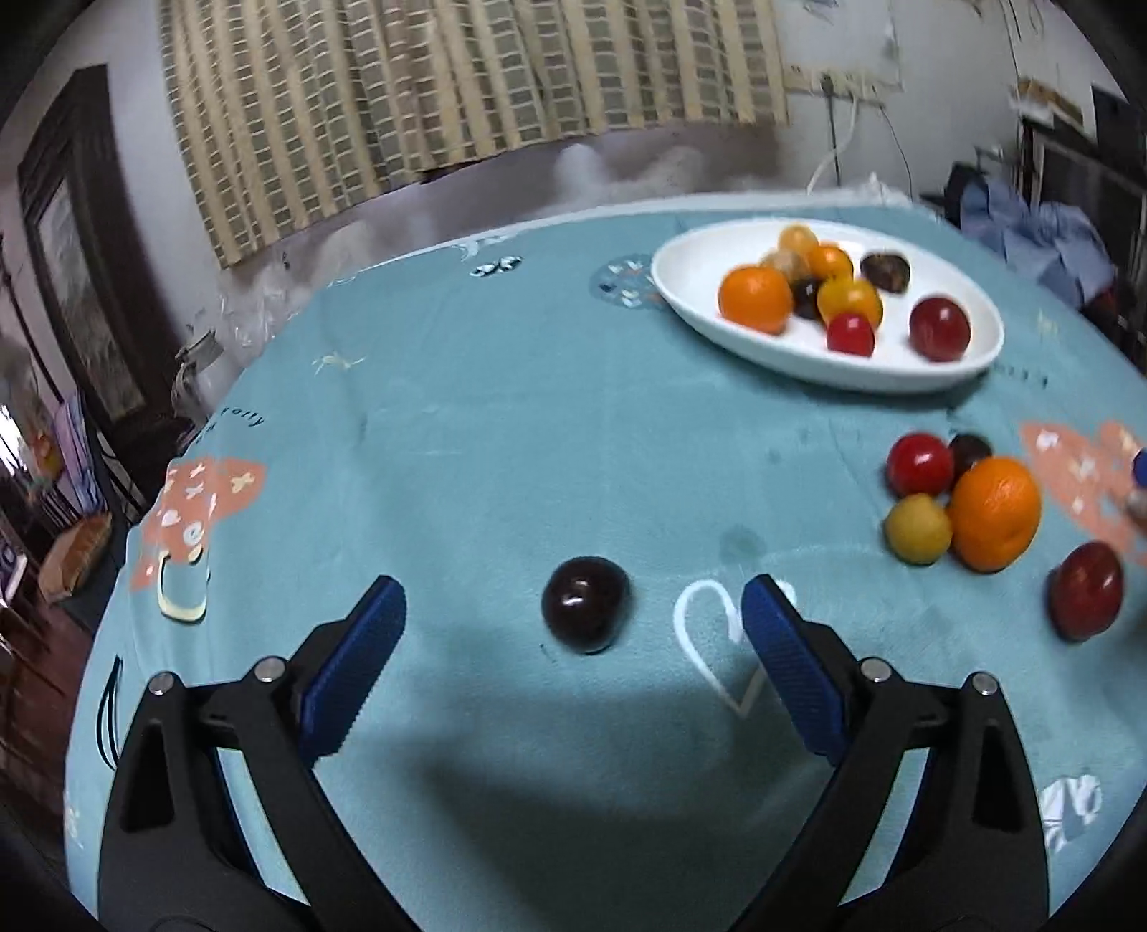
Q: After turning the image 90 degrees clockwise, is the red tomato at (920,464) above or below the white heart?
A: Below
Q: If a vertical crop line were drawn between the white heart and the red tomato at (920,464), which side, right or left, should you keep to retain the red tomato at (920,464)?
A: Right
Q: If this photo were printed and then turned round through a half circle, which side would the white plate at (788,354) be on, right or left?
A: Left
